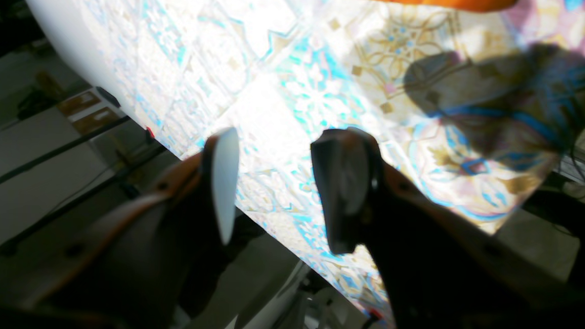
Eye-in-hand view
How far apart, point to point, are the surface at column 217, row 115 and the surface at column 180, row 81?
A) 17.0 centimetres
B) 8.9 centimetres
B
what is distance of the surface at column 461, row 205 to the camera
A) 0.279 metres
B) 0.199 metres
B
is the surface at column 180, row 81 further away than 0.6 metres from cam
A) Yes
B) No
B
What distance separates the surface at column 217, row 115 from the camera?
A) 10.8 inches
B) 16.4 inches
B
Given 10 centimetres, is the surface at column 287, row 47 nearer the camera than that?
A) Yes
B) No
B
